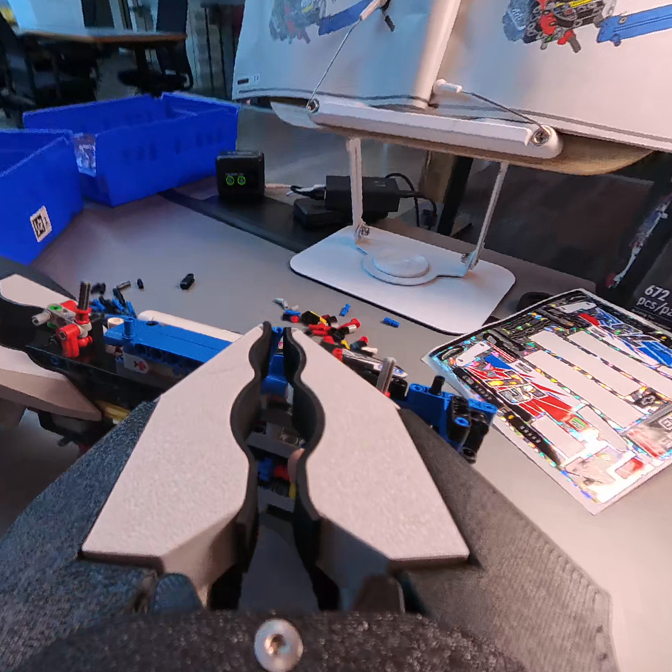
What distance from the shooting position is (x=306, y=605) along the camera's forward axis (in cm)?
19.8

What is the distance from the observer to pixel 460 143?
1.154 ft

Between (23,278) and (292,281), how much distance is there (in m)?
0.274

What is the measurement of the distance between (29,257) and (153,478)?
509 mm

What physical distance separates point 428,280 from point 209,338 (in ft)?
1.099

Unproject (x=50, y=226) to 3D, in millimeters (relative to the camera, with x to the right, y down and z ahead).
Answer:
(-372, -140, 478)

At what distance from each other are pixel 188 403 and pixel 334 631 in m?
0.059

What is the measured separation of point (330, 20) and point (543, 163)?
0.223 meters

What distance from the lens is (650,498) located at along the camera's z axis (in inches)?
11.06

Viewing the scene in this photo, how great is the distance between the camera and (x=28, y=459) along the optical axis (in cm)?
24.0

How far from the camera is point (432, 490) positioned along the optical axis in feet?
0.248

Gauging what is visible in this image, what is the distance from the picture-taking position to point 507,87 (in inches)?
12.93

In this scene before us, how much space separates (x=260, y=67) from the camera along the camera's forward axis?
420 millimetres

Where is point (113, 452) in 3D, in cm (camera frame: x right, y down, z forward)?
(-4.6, 2.4, 7.5)

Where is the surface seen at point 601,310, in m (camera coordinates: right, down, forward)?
(0.241, -0.019, 0.417)

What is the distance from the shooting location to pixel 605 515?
26.6cm

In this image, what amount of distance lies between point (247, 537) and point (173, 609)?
0.021 m

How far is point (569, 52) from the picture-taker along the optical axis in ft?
1.033
